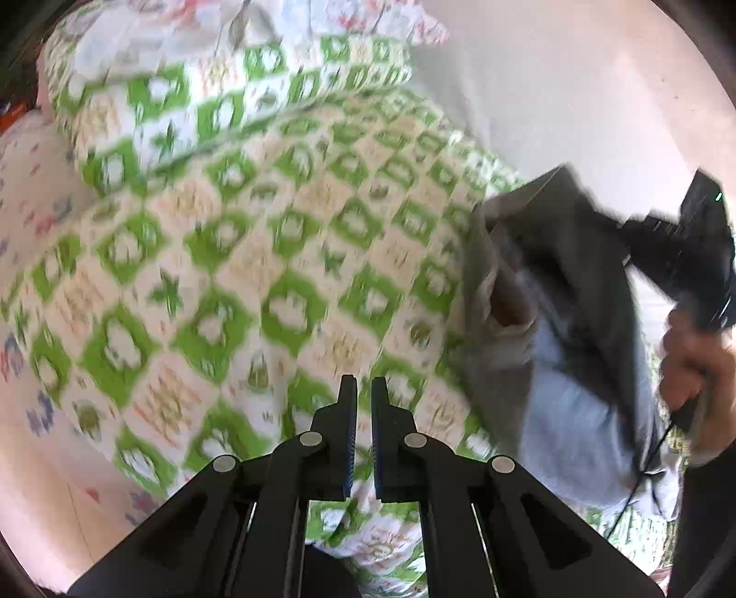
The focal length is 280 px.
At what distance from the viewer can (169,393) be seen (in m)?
0.113

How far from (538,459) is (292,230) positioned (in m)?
0.250

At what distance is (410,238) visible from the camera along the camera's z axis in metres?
0.226

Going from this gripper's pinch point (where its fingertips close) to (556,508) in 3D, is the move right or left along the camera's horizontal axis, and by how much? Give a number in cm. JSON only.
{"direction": "right", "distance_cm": 4.6}

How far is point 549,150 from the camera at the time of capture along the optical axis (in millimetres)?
378

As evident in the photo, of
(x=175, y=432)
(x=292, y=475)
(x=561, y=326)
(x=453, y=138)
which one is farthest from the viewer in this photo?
(x=453, y=138)

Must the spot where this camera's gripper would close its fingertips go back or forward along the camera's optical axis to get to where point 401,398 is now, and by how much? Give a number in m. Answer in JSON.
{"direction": "forward", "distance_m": 0.044}

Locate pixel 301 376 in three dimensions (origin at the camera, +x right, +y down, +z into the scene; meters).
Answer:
(-0.035, 0.037, 0.149)

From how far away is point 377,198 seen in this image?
22.3cm

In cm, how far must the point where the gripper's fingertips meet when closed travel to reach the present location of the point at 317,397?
3.6

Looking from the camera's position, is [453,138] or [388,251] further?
[453,138]

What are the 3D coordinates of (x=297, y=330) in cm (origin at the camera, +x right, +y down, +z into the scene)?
(-3.9, 1.2, 15.5)

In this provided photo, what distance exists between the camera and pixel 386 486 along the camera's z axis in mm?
65

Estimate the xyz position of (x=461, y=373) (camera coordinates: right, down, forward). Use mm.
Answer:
(71, 49, 200)

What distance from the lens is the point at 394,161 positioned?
0.825 feet

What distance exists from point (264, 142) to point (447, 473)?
0.234 metres

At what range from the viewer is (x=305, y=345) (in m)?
0.155

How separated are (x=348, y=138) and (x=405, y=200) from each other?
3.17 inches

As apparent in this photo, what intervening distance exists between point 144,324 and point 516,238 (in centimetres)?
31.3

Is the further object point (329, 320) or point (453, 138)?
point (453, 138)

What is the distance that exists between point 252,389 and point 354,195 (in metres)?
0.160

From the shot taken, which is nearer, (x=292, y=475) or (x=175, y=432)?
(x=292, y=475)

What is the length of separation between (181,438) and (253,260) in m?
0.108

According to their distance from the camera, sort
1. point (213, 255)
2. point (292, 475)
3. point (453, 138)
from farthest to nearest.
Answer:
point (453, 138), point (213, 255), point (292, 475)

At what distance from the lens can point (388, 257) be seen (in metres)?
0.207

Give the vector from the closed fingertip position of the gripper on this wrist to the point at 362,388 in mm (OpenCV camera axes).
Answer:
(-2, 13, 35)

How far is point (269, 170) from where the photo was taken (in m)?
0.177
